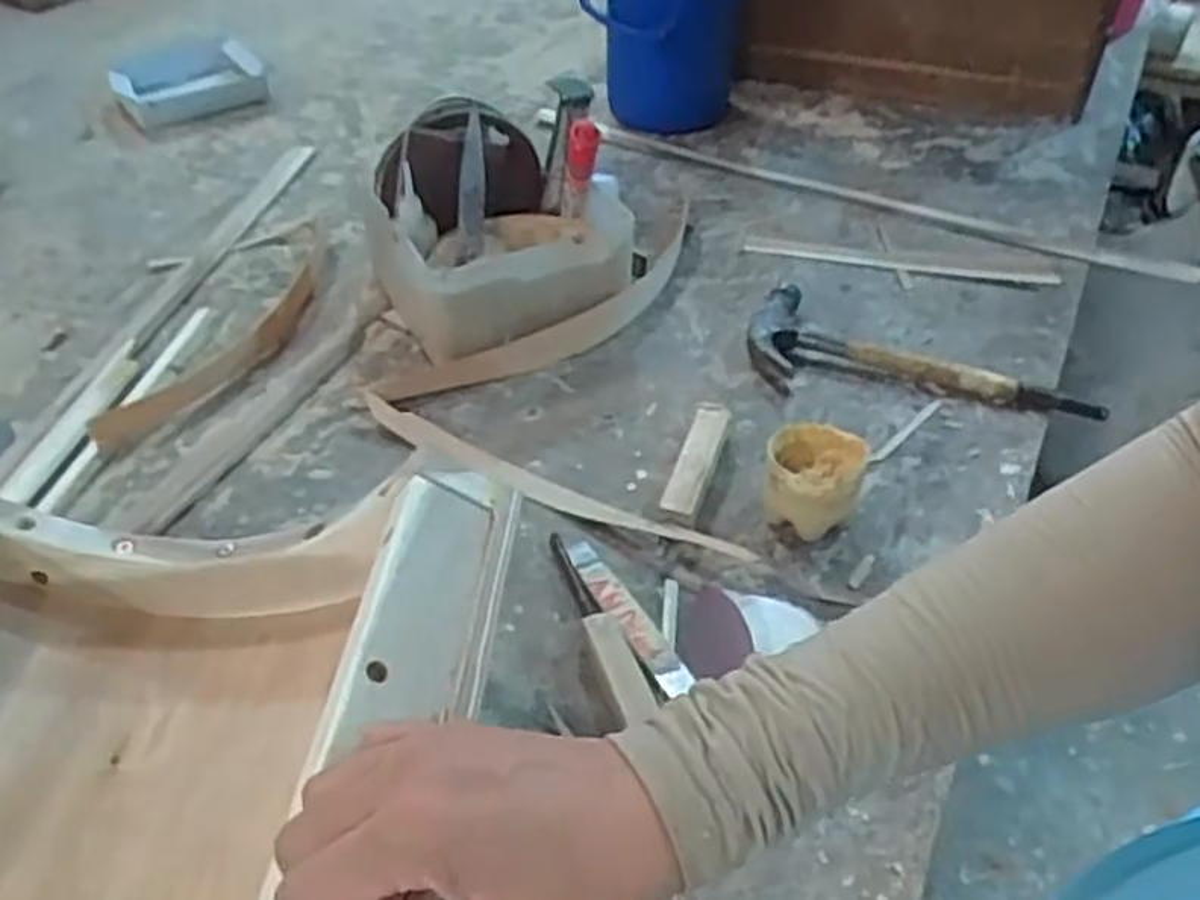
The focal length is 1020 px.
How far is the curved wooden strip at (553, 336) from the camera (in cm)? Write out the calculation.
Opposite edges: (376, 395), (689, 209)
Physical size ≈ 26.5 cm
Size in the image = √((689 - 376)² + (395 - 209)²) = 364 px
Depth = focal length × physical size / size in the image = 1020 × 26.5 / 364 = 74.3 cm
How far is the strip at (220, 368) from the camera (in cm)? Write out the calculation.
Opposite edges: (90, 439), (325, 268)
Physical size ≈ 19.8 cm
Size in the image = √((325 - 90)² + (439 - 268)²) = 291 px
Depth = focal length × physical size / size in the image = 1020 × 19.8 / 291 = 69.4 cm
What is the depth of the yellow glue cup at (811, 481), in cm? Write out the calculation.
Opposite edges: (814, 422), (814, 541)
Physical size ≈ 6.9 cm
Size in the image = 541 - 422 = 119 px
Depth = focal length × physical size / size in the image = 1020 × 6.9 / 119 = 59.1 cm
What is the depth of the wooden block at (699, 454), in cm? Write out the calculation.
Opposite edges: (720, 404), (675, 515)
Physical size ≈ 7.3 cm
Size in the image = √((720 - 675)² + (515 - 404)²) = 120 px
Depth = focal length × physical size / size in the image = 1020 × 7.3 / 120 = 62.0 cm
